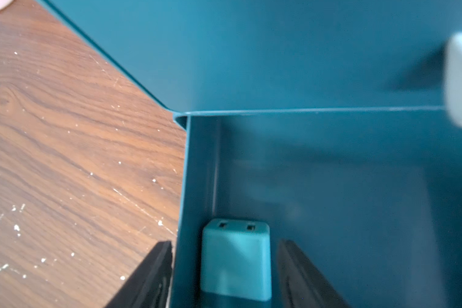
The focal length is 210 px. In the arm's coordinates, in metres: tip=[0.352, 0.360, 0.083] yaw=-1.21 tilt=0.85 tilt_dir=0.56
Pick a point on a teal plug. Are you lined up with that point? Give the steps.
Teal plug: pixel (235, 264)
Where the gripper would land if lowered straight down: (232, 248)
Offset right in the picture ≈ 0.001 m
Offset up in the picture ≈ -0.008 m
Picture right, in the arm's axes = (cos(yaw), sin(yaw)) = (cos(-1.21), sin(-1.21)) = (0.353, -0.936)
Picture up, in the arm's axes = (-sin(yaw), cos(yaw)) = (0.936, 0.353)
Move = offset right * picture right + offset up * picture up = 0.001 * (0.353, -0.936) + (-0.008) * (0.936, 0.353) = (-0.007, -0.004) m
Goal = tip + move = (0.352, 0.360) + (-0.007, -0.004) = (0.345, 0.356) m
Length of the move = sqrt((-0.007)^2 + (-0.004)^2) = 0.008 m
Lined up (within 0.02 m)? 0.008 < 0.02, so yes
